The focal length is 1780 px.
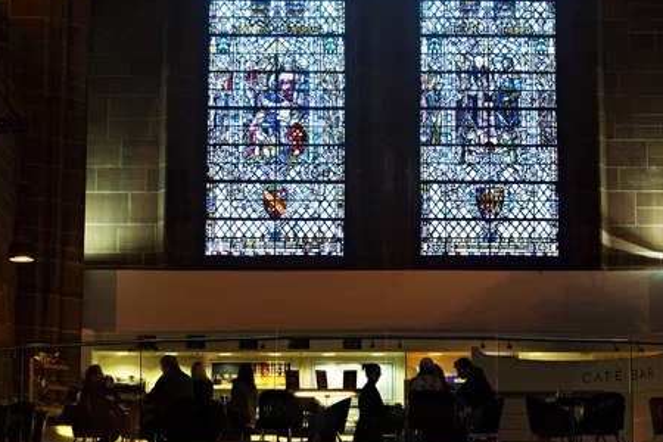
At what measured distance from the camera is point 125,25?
2332 centimetres

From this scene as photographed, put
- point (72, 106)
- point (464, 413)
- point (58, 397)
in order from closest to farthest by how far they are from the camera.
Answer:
point (464, 413)
point (58, 397)
point (72, 106)

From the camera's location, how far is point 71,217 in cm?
2083

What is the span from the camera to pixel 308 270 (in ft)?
72.8

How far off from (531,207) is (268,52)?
402cm

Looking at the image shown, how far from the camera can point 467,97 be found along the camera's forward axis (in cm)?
2339

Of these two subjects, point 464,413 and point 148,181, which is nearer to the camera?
point 464,413

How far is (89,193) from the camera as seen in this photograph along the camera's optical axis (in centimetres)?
2290

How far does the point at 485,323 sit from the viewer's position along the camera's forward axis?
21488 millimetres

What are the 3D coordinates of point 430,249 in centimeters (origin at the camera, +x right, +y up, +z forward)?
(127, -37, 2280)

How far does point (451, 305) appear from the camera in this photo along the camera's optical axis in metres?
21.5

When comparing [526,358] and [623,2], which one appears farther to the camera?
[623,2]

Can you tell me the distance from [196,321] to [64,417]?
6.45 meters

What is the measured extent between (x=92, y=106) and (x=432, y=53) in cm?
450

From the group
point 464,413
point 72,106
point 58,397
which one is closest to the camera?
point 464,413

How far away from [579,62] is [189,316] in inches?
244

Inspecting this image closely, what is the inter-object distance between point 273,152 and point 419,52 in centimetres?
232

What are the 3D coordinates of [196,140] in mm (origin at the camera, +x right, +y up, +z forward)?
(-1741, 1037, 23084)

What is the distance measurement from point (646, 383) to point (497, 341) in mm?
1377

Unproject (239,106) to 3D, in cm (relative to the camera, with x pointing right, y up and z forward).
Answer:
(-120, 149, 2334)

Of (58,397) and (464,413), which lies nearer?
(464,413)

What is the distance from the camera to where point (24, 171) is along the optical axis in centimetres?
2033

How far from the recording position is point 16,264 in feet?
66.7
